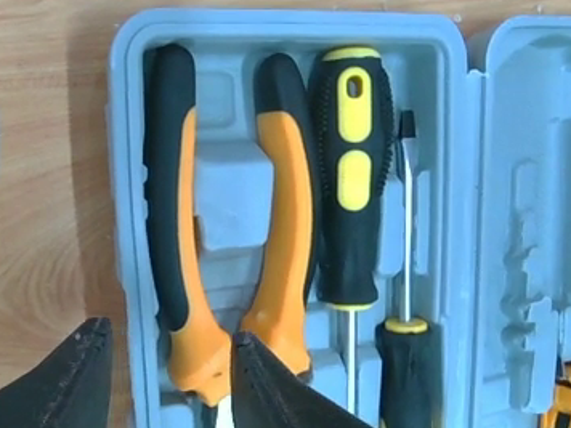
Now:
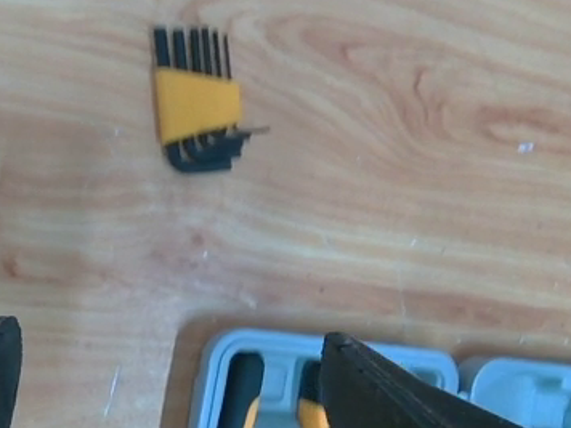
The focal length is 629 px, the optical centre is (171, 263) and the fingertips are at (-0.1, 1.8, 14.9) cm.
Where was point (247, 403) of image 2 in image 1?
[180, 118]
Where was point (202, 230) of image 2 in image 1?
out of view
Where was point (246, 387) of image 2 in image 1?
[173, 96]
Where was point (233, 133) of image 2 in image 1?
out of view
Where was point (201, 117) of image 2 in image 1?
out of view
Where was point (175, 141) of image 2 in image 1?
out of view
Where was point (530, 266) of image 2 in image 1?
out of view
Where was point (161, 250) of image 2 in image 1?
out of view
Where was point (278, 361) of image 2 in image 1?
[218, 67]
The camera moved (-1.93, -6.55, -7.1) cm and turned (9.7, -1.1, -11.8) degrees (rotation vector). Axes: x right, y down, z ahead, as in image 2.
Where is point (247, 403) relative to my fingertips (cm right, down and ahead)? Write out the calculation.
Match in image 1: (180, 118)
Lens distortion: small
Without the rotation = (180, 118) rotated by (-9.7, 1.1, 11.8) degrees = (210, 232)
Parallax in y = 232 − 403 = -171 px
Pixels from centre = 232 − 263 = -31 px
Depth = (focal length × move down − pixels from centre × move ahead) ÷ parallax = (629 × (-6.55) − (-31) × (-7.1)) ÷ (-171) = (-4119.95 − 220.1) ÷ (-171) = -4340.05 ÷ (-171) = 25.4 cm
Right of the camera = (x − centre x) × depth ÷ focal length = (247 − 171) × 25.4 ÷ 629 = 3.1 cm
Down from the camera = (y − centre y) × depth ÷ focal length = (403 − 263) × 25.4 ÷ 629 = 5.7 cm
From the fingertips = (right, down, depth) − fingertips = (3.1, 5.7, 25.4) − (-0.1, 1.8, 14.9) = (3.2, 3.9, 10.5) cm
Would closing now pinch that exact spot? no
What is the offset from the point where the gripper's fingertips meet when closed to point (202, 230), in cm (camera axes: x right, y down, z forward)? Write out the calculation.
Match in image 1: out of view, so can't triangulate
Depth by eye ≈ 26.7 cm
Right of the camera = (x − centre x) × depth ÷ focal length = (202 − 171) × 26.7 ÷ 629 = 1.3 cm
Down from the camera = (y − centre y) × depth ÷ focal length = (230 − 263) × 26.7 ÷ 629 = -1.4 cm
From the fingertips = (right, down, depth) − fingertips = (1.3, -1.4, 26.7) − (-0.1, 1.8, 14.9) = (1.4, -3.2, 11.8) cm
Would closing now pinch that exact spot? no
